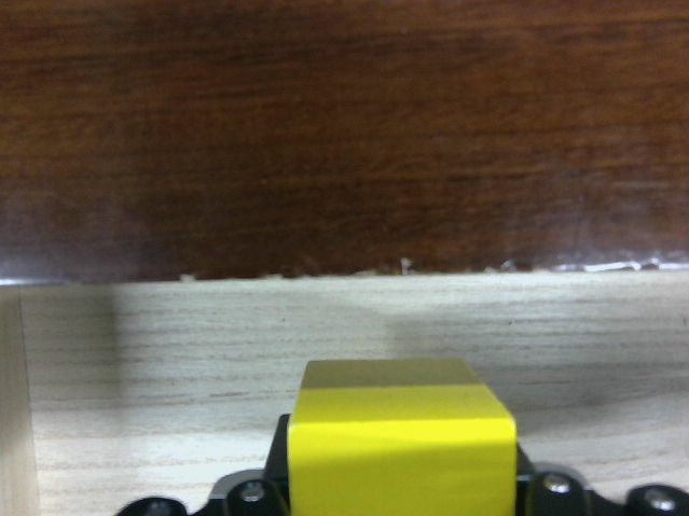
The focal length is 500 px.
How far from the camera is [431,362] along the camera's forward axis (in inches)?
6.05

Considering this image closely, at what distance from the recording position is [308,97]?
0.342 feet

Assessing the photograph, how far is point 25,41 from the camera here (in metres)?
0.10

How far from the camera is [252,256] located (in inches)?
4.14

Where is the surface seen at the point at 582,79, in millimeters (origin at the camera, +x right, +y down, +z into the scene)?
(50, -38, 105)

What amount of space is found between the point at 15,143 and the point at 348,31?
73 mm

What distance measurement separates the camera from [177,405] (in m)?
0.20

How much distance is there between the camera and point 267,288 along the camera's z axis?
0.632 feet

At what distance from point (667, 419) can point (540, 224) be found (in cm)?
14.6

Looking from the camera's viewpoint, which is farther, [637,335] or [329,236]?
[637,335]

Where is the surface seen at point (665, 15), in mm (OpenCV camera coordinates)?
(68, -52, 105)

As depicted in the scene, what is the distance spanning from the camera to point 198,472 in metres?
0.20

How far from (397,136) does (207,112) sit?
4.0cm

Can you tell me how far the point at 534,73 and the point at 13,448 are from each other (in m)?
0.21

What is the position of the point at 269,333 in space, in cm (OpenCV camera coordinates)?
(-2.9, 2.9, 19.4)

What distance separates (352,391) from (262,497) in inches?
1.32

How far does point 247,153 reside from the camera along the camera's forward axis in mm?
104

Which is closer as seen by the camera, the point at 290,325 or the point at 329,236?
the point at 329,236

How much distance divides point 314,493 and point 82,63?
0.10m

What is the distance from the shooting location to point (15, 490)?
0.18 m

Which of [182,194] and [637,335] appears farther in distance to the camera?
[637,335]
